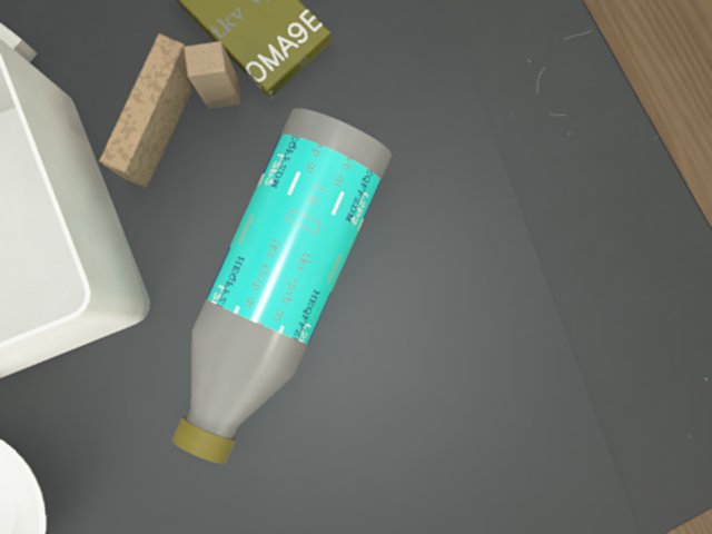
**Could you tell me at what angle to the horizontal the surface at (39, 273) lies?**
0°

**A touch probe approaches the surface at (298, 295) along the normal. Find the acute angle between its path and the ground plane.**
56°

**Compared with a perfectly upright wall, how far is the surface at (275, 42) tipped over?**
90°

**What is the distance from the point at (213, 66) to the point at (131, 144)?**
2.3 inches

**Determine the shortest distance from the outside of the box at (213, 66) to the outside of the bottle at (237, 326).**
1.3 inches

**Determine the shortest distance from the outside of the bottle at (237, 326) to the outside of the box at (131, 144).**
2.4 inches

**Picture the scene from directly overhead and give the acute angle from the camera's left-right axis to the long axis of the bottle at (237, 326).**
66°

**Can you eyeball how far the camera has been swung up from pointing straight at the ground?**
4°

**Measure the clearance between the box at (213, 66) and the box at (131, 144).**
0.2 inches

